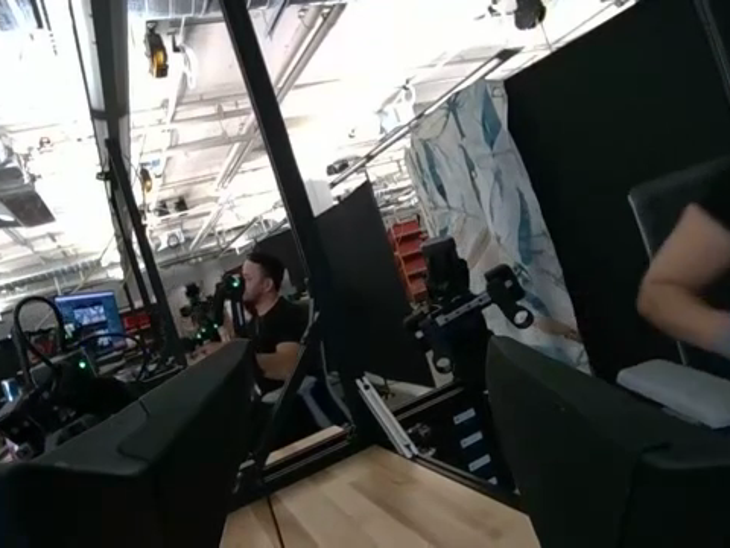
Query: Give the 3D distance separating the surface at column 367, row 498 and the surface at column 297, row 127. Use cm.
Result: 397.6 cm
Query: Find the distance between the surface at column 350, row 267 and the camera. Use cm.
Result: 346.6 cm
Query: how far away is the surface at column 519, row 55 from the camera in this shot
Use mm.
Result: 3603 mm
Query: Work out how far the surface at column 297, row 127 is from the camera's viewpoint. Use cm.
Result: 424.9 cm
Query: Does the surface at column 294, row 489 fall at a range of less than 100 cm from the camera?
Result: yep
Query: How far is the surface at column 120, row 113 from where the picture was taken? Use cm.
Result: 241.4 cm
